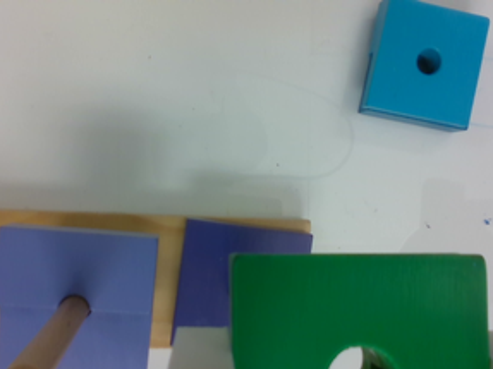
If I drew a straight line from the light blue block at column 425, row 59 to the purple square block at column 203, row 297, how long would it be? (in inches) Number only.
8.4
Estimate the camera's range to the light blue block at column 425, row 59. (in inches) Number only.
13.9
